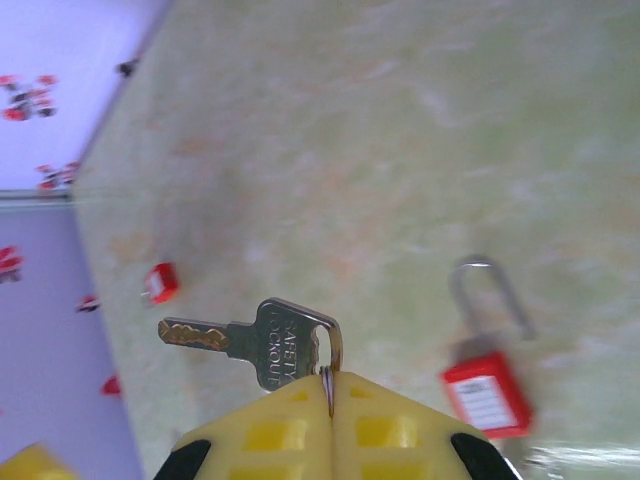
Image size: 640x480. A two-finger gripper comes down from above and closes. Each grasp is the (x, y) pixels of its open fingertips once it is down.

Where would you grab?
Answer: [[441, 351], [547, 439]]

